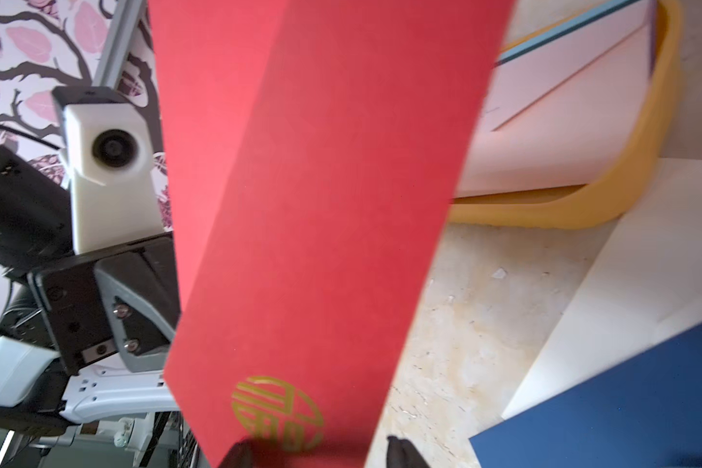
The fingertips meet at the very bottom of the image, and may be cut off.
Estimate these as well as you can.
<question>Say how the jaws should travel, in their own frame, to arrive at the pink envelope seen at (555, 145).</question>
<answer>Right: 191 mm, up: 56 mm, forward: 221 mm</answer>
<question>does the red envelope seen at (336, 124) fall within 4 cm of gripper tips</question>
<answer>No</answer>
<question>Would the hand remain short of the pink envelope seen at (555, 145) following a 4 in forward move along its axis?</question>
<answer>Yes</answer>
